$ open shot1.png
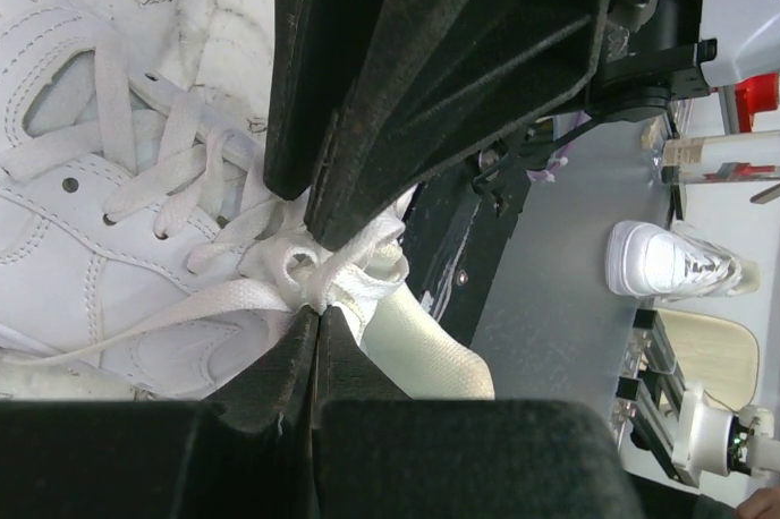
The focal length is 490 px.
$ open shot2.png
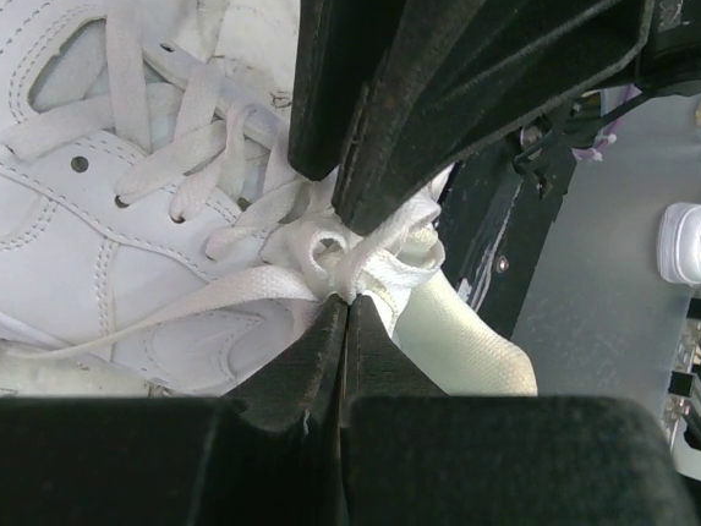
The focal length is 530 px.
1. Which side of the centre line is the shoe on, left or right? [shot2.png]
left
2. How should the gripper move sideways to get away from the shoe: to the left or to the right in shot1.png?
right
